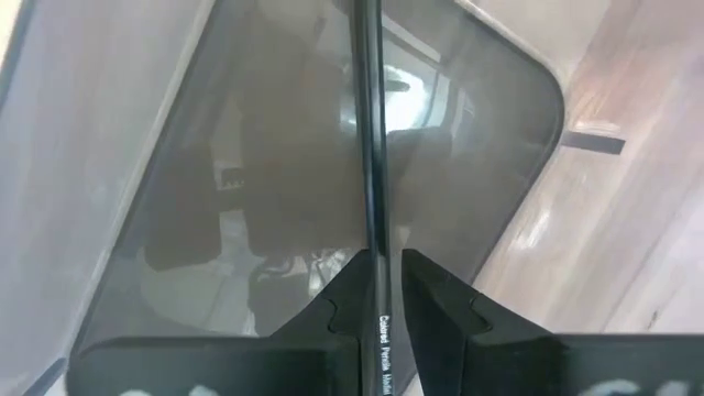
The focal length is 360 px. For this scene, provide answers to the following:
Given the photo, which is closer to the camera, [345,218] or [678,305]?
[345,218]

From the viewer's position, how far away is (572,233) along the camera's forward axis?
14.6 centimetres

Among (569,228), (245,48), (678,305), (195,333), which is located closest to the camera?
(245,48)

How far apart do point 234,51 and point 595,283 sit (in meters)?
0.17

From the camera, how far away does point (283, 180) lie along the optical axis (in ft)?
0.38

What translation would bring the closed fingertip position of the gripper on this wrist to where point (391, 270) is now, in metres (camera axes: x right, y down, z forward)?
(0.003, 0.007, 0.021)

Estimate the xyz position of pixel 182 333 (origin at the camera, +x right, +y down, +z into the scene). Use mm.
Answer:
(-59, 47, 123)

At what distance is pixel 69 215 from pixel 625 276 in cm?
21.5

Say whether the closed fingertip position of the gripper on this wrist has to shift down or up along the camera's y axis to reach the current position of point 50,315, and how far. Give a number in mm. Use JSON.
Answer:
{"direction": "down", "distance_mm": 19}

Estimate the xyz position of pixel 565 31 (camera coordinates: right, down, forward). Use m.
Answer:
(0.074, -0.058, 0.122)

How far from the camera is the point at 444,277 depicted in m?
0.08

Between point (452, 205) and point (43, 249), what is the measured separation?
13.3 centimetres

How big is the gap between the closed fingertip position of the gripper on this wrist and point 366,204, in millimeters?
22

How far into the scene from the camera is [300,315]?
0.07 metres

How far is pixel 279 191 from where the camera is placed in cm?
11.7

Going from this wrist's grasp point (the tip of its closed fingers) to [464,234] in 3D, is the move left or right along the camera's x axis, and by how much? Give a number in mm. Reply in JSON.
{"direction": "right", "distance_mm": 31}

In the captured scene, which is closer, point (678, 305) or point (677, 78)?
point (677, 78)

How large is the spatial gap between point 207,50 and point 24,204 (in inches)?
2.79

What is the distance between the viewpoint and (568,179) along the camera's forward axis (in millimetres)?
138

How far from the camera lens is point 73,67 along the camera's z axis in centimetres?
9.8

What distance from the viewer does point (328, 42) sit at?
0.352ft

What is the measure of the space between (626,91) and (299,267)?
138 millimetres

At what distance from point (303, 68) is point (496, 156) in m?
0.07

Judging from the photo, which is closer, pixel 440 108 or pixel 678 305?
pixel 440 108

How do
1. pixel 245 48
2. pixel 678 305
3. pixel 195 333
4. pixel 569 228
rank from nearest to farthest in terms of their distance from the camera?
pixel 245 48, pixel 195 333, pixel 569 228, pixel 678 305

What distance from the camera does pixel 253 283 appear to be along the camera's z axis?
0.12 metres

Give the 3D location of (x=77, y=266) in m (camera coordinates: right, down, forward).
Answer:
(-0.087, 0.021, 0.112)
